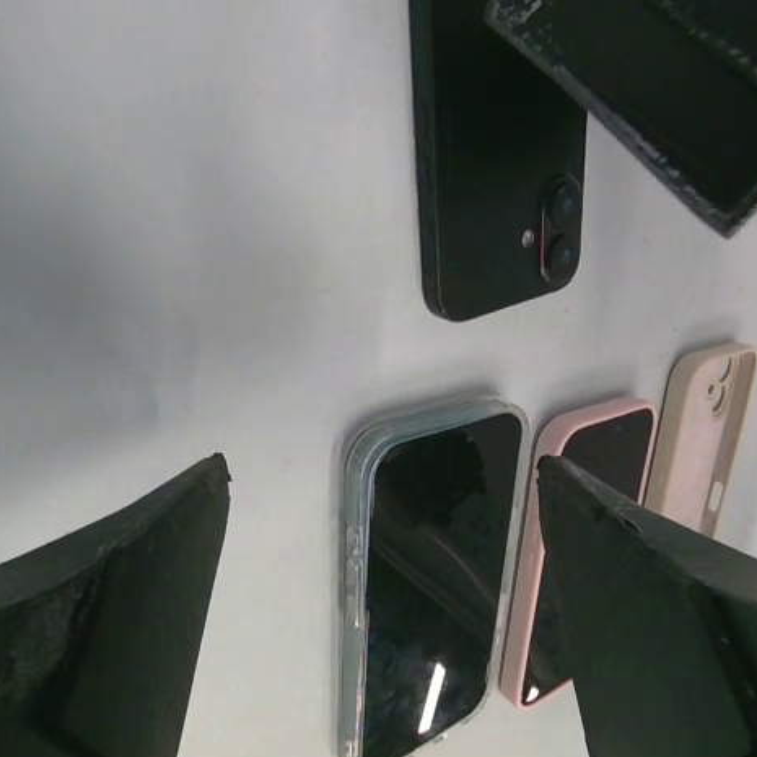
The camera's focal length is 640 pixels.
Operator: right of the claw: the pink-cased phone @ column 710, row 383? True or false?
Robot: true
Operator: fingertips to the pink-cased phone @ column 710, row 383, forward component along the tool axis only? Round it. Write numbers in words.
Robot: six inches
